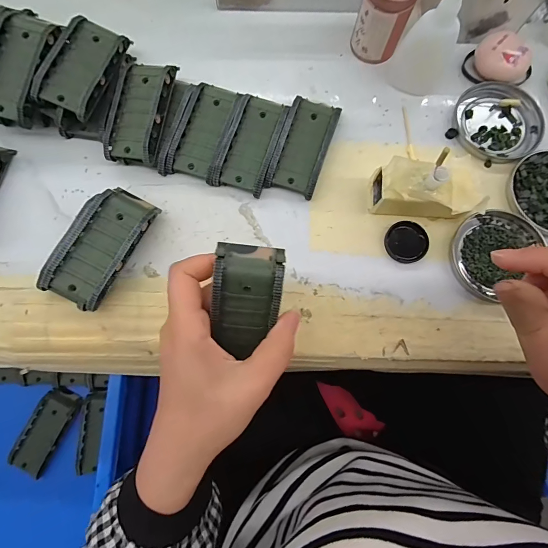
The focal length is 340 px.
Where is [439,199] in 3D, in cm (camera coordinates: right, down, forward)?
(13.2, -6.0, 27.3)

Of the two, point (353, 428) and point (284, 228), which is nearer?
point (284, 228)

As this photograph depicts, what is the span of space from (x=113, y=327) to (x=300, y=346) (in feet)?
0.50

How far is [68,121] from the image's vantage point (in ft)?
0.95

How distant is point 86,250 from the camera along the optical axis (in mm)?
262

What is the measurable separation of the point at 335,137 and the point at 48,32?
25.9 centimetres

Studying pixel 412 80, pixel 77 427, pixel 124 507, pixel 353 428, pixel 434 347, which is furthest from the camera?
pixel 353 428

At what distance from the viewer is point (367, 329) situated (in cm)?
28.2

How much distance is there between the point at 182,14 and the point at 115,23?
6.7cm

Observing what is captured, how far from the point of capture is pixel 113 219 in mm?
271

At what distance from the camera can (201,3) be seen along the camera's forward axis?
344mm

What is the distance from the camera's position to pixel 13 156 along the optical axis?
0.996 feet

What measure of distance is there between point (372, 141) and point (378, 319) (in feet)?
0.54

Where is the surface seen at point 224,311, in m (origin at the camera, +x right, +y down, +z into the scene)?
(-0.032, 0.024, 0.219)

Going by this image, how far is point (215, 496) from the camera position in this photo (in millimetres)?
268

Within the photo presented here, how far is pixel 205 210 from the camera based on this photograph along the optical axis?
298 millimetres

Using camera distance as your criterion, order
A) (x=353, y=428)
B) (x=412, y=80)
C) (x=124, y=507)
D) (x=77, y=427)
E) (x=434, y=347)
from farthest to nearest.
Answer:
(x=353, y=428), (x=77, y=427), (x=412, y=80), (x=434, y=347), (x=124, y=507)

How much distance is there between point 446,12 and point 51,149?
35.2cm

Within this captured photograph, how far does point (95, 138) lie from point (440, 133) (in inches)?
12.61

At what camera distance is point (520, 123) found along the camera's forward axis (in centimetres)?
32.3

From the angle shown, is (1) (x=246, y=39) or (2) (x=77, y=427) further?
(2) (x=77, y=427)

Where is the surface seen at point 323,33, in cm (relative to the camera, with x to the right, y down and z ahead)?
(4.9, -24.2, 33.8)

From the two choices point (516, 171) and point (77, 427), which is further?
point (77, 427)
